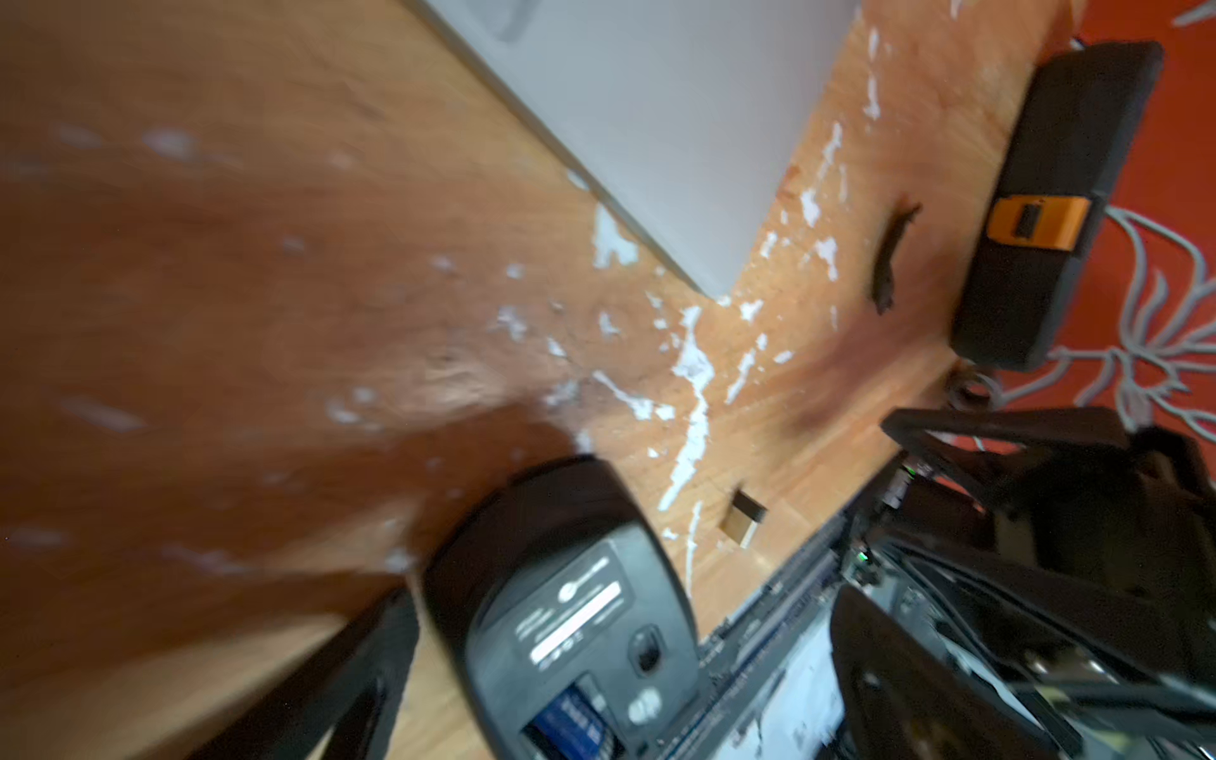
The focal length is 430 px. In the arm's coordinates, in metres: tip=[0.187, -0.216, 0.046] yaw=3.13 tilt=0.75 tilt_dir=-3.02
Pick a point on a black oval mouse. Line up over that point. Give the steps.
Black oval mouse: at (565, 593)
Spot straight below the gripper: (603, 597)
Error right in the image ≈ -0.009 m
Error up in the image ≈ 0.005 m
Image right, in the arm's axes = (cos(yaw), sin(yaw)) = (cos(3.13), sin(3.13)) = (-1.000, 0.012)
Image up, in the arm's axes = (-sin(yaw), cos(yaw)) = (-0.012, -1.000)
Move = error right × image right + error up × image up = -0.009 × (-1.000, 0.012) + 0.005 × (-0.012, -1.000) = (0.009, -0.005) m
Target = tip + move = (0.187, -0.216) + (0.009, -0.005) = (0.196, -0.221) m
Distance to move = √(0.009² + (-0.005)²) = 0.010 m
Lined up already (within 0.02 m)? 0.010 < 0.02, so yes
